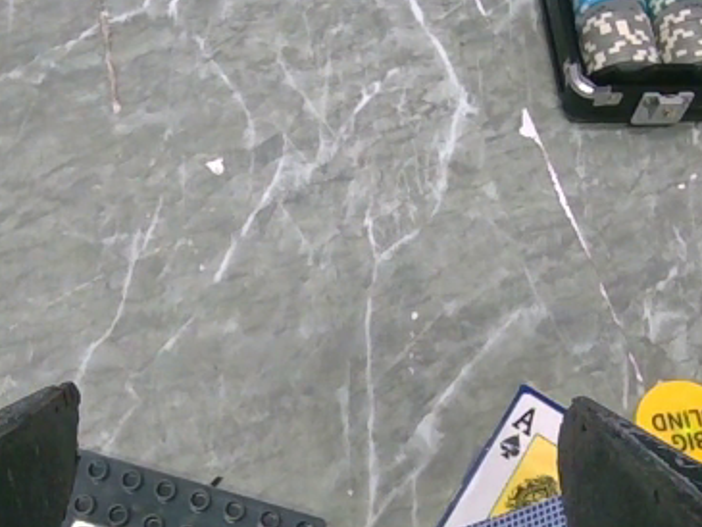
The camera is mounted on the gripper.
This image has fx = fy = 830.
Is the distance from the camera to pixel (164, 22) smaller than the distance from the camera to pixel (8, 322)? Yes or no? no
So how far away from us is pixel (272, 197) in this picture? 17.7 inches
Measure how far pixel (468, 122) and pixel (614, 41) are from each other. 3.5 inches
What's the camera's distance to pixel (468, 122)? 18.9 inches
So is pixel (118, 52) further from the camera than 8.5 inches, would you say? Yes or no? yes
